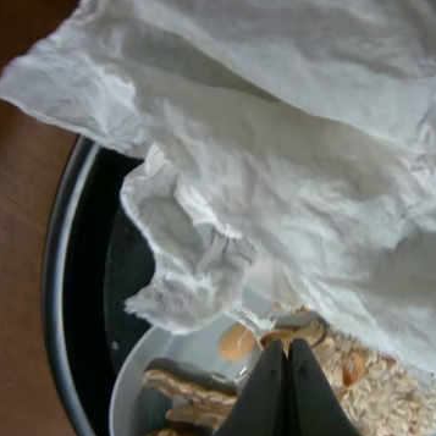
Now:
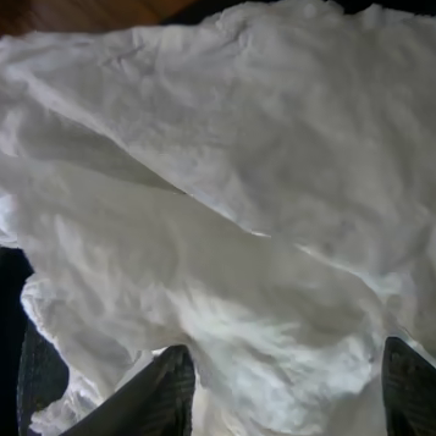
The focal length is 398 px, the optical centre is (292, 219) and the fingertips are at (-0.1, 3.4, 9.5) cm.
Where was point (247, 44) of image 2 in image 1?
out of view
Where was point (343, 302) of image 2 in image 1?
[377, 170]
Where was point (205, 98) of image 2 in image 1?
[270, 1]
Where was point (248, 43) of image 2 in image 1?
out of view
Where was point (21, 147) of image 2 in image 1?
[125, 57]
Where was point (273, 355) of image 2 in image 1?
[327, 212]
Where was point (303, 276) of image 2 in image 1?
[346, 149]
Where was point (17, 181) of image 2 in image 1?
[135, 73]
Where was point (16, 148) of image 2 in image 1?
[121, 59]
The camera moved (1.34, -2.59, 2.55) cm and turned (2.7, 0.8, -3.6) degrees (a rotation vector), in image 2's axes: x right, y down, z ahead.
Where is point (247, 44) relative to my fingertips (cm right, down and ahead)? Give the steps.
In image 1: out of view, so can't triangulate
Depth ≈ 8.9 cm
Right of the camera = (x − centre x) × depth / focal length = (247 − 292) × 8.9 / 398 = -1.0 cm
Down from the camera = (y − centre y) × depth / focal length = (44 − 219) × 8.9 / 398 = -3.9 cm
Offset = (right, down, depth) − fingertips = (-1.0, -3.9, 8.9) − (-0.1, 3.4, 9.5) = (-0.9, -7.3, -0.6) cm
Between the fingers? no
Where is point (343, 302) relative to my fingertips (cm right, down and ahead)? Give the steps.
In image 1: (377, 170)
Lens distortion: small
Corrected for the turn = (377, 170) rotated by (-2.7, -0.8, 3.6) degrees = (373, 194)
Parallax in y = 194 − 302 = -108 px
Pixels from centre = 194 − 219 = -25 px
Depth = (focal length × move down − pixels from centre × move ahead) / parallax = (398 × (-2.59) − (-25) × 2.55) / (-108) = (-1030.82 − (-63.75)) / (-108) = -967.07 / (-108) = 9.0 cm
Right of the camera = (x − centre x) × depth / focal length = (343 − 292) × 9.0 / 398 = 1.2 cm
Down from the camera = (y − centre y) × depth / focal length = (302 − 219) × 9.0 / 398 = 1.9 cm
Offset = (right, down, depth) − fingertips = (1.2, 1.9, 9.0) − (-0.1, 3.4, 9.5) = (1.3, -1.5, -0.5) cm
Between the fingers? maybe
